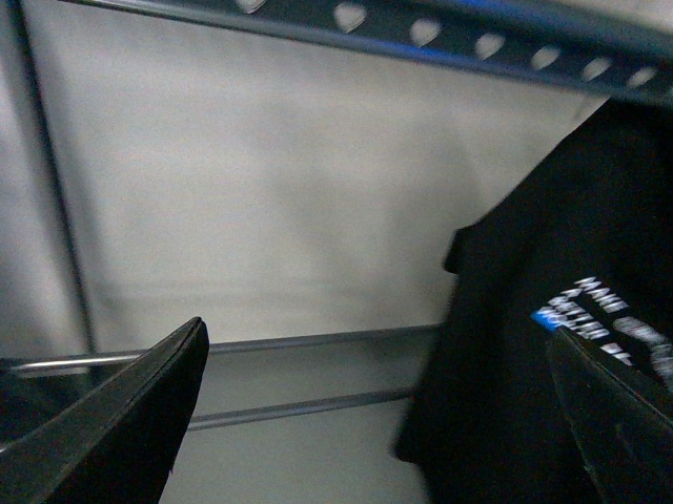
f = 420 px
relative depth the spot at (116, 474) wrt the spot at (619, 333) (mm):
-369
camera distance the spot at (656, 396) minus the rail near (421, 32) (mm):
-207
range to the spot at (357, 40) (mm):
282
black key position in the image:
Black key not found
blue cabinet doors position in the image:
Not in frame
